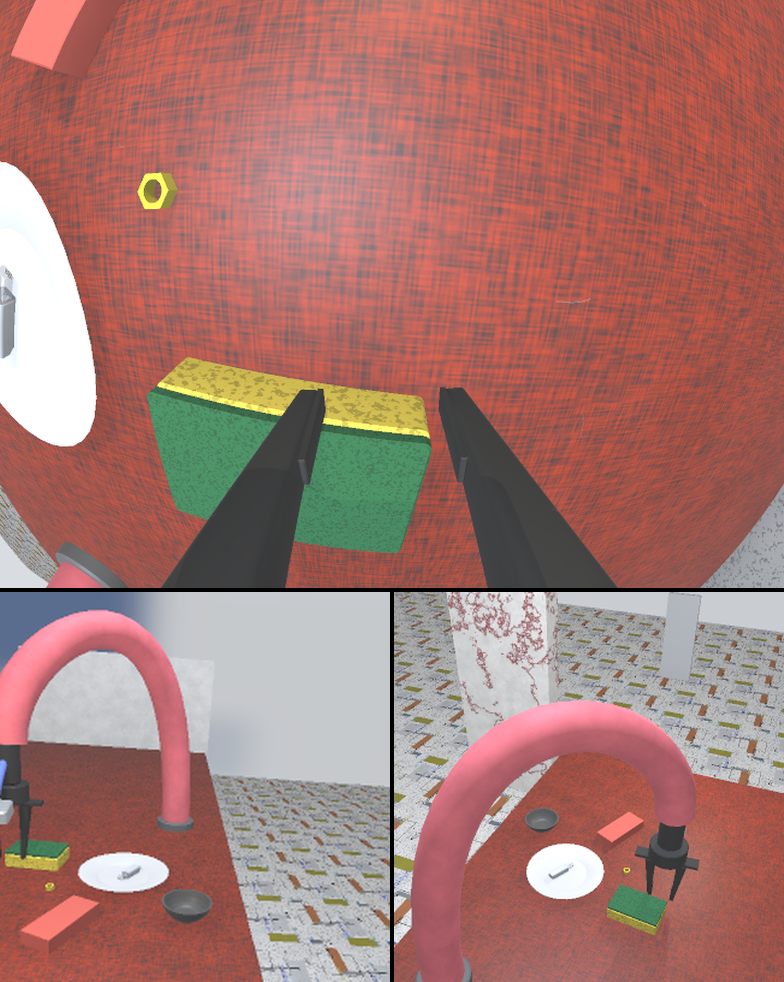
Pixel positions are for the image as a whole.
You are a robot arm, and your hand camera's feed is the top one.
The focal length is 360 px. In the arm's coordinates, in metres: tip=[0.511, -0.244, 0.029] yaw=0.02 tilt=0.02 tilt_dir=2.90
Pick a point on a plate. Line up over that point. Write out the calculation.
Plate: pixel (43, 322)
Where the gripper would land: (382, 365)
Offset right in the image ~ -0.174 m
Offset up in the image ~ 0.013 m
Image right, in the arm's axes = (cos(yaw), sin(yaw)) = (cos(0.02), sin(0.02)) = (1.000, 0.020)
Image up, in the arm's axes = (-sin(yaw), cos(yaw)) = (-0.020, 1.000)
Move = offset right * image right + offset up * image up = -0.174 * (1.000, 0.020) + 0.013 * (-0.020, 1.000) = (-0.174, 0.010) m
Goal = tip + move = (0.511, -0.244) + (-0.174, 0.010) = (0.337, -0.234) m
Length of the move = sqrt((-0.174)**2 + 0.010**2) = 0.174 m
Lined up before the move (within 0.02 m)? 0.174 >= 0.02, so no
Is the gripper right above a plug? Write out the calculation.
Plug: pixel (7, 313)
Where the gripper would land: (382, 365)
Offset right in the image ~ -0.200 m
Offset up in the image ~ 0.021 m
Image right, in the arm's axes = (cos(yaw), sin(yaw)) = (cos(0.02), sin(0.02)) = (1.000, 0.020)
Image up, in the arm's axes = (-sin(yaw), cos(yaw)) = (-0.020, 1.000)
Move = offset right * image right + offset up * image up = -0.200 * (1.000, 0.020) + 0.021 * (-0.020, 1.000) = (-0.200, 0.017) m
Goal = tip + move = (0.511, -0.244) + (-0.200, 0.017) = (0.311, -0.227) m
Length of the move = sqrt((-0.200)**2 + 0.017**2) = 0.201 m
Lined up (within 0.02 m)? 0.201 >= 0.02, so no
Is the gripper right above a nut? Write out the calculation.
Nut: pixel (149, 189)
Where the gripper would land: (382, 365)
Offset right in the image ~ -0.086 m
Offset up in the image ~ 0.068 m
Image right, in the arm's axes = (cos(yaw), sin(yaw)) = (cos(0.02), sin(0.02)) = (1.000, 0.020)
Image up, in the arm's axes = (-sin(yaw), cos(yaw)) = (-0.020, 1.000)
Move = offset right * image right + offset up * image up = -0.086 * (1.000, 0.020) + 0.068 * (-0.020, 1.000) = (-0.087, 0.066) m
Goal = tip + move = (0.511, -0.244) + (-0.087, 0.066) = (0.424, -0.178) m
Length of the move = sqrt((-0.087)**2 + 0.066**2) = 0.109 m
Lined up (within 0.02 m)? 0.109 >= 0.02, so no
